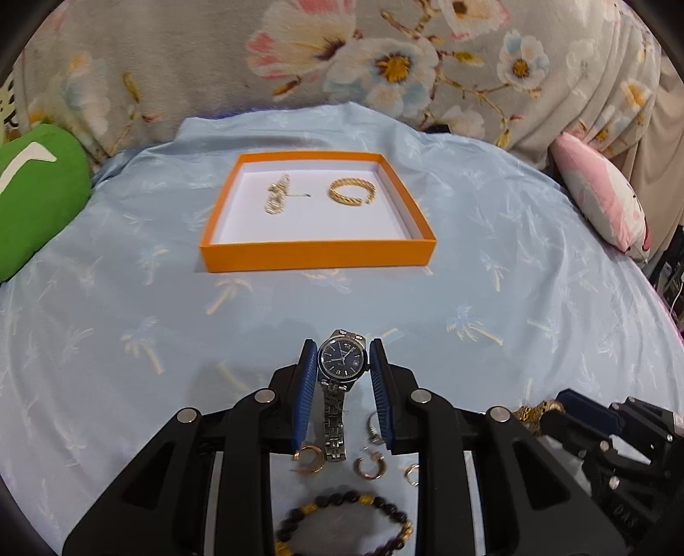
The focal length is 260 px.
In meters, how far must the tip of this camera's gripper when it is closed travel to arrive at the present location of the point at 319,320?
0.063

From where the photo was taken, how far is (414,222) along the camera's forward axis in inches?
10.40

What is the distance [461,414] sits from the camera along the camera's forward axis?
7.1cm

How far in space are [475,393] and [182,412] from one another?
17.7cm

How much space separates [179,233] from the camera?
24.3 cm

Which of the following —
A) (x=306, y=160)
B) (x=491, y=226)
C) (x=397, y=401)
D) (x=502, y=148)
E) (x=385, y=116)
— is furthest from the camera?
(x=502, y=148)

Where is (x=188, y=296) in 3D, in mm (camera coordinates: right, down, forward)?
(-127, 16, 191)

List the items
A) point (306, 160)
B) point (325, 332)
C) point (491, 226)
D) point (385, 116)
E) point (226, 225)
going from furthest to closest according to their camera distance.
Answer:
1. point (385, 116)
2. point (306, 160)
3. point (491, 226)
4. point (226, 225)
5. point (325, 332)

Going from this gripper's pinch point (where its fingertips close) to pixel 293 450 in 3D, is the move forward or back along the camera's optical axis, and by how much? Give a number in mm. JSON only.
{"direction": "back", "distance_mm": 65}

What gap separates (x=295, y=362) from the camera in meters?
0.166

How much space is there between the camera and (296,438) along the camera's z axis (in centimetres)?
6.6

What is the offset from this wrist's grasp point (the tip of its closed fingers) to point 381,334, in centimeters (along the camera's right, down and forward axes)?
(2.9, 0.7, 5.7)

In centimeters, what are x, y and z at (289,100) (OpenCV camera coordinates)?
(-9.5, -31.8, 38.8)

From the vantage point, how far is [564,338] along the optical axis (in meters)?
0.193

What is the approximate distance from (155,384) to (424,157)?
1.494 ft

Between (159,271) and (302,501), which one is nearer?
(302,501)

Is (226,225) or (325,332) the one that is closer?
(325,332)

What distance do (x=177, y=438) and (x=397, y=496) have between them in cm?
12.3

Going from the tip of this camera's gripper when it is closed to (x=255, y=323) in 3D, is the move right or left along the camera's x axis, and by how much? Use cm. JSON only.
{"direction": "left", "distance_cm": 6.3}

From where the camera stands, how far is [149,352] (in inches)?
5.93

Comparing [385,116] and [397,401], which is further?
[385,116]

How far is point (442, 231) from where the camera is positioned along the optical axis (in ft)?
0.933

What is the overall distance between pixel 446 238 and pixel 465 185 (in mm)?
164

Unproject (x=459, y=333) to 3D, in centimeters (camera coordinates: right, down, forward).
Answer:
(9.4, 4.5, 19.3)

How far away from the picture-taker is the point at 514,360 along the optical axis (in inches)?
6.94

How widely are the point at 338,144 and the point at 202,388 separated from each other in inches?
14.48

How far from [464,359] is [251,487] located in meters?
0.176
